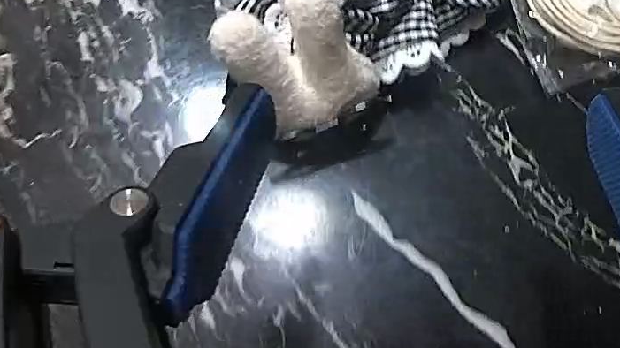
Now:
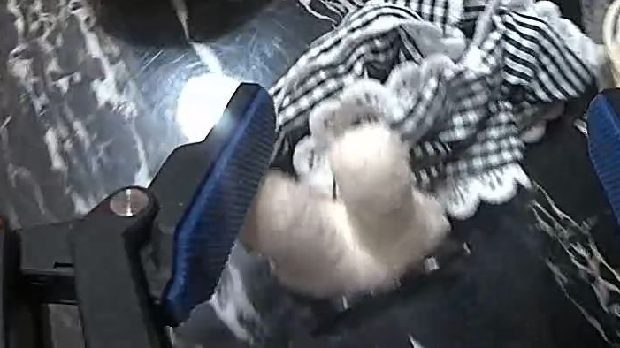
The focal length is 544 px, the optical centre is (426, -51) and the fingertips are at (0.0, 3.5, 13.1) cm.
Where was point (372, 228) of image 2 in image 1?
[315, 61]
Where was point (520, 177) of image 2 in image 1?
[435, 51]
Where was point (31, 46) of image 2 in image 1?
out of view
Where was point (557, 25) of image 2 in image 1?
out of view
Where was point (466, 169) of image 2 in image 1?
[393, 43]
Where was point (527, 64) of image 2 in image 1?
out of view
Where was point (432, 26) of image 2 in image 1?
out of view
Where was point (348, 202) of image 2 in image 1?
[299, 43]
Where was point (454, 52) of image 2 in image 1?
out of view
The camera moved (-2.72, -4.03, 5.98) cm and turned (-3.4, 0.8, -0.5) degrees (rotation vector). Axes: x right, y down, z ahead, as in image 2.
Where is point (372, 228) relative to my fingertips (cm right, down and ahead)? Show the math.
Same point in image 1: (315, 61)
Lens distortion: too large to triangulate
Depth by eye ≈ 11.8 cm
Right of the camera ≈ -1.3 cm
Down from the camera ≈ 6.7 cm
Offset = (right, down, depth) − fingertips = (-1.3, 6.7, 11.8) − (0.0, 3.5, 13.1) = (-1.3, 3.2, -1.3) cm
Between the fingers? no
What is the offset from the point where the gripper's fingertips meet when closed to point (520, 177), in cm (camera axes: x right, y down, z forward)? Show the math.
Same point in image 1: (435, 51)
Lens distortion: too large to triangulate
Depth by eye ≈ 14.9 cm
Right of the camera ≈ 2.8 cm
Down from the camera ≈ 6.7 cm
Offset = (right, down, depth) − fingertips = (2.8, 6.7, 14.9) − (0.0, 3.5, 13.1) = (2.8, 3.2, 1.8) cm
Between the fingers? no
